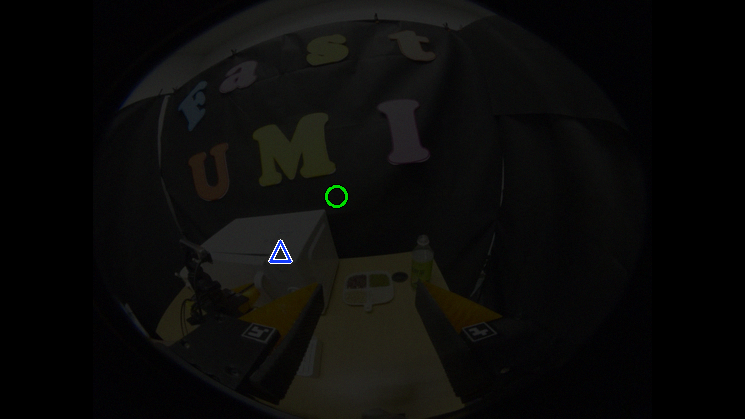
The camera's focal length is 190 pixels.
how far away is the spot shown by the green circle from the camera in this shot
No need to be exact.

About 77 cm

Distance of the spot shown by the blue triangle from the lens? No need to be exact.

About 40 cm

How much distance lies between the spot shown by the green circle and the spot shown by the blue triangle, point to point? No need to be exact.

About 42 cm

